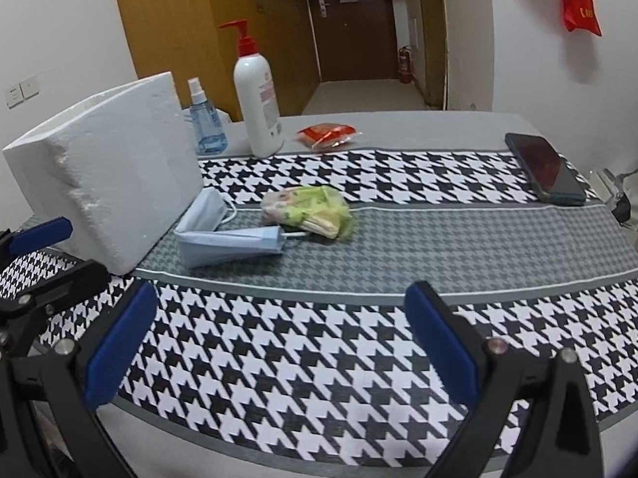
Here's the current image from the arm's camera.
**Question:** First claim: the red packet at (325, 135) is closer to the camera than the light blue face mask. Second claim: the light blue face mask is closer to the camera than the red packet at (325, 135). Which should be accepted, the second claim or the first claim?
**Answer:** the second claim

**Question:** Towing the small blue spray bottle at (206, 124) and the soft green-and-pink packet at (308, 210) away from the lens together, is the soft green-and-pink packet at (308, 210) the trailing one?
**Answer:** yes

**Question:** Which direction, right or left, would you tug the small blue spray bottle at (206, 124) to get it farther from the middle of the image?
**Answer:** left

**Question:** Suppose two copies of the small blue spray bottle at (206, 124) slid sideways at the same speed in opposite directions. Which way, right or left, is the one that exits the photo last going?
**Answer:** right

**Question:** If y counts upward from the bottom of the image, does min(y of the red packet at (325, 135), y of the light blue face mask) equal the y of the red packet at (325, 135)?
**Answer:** no

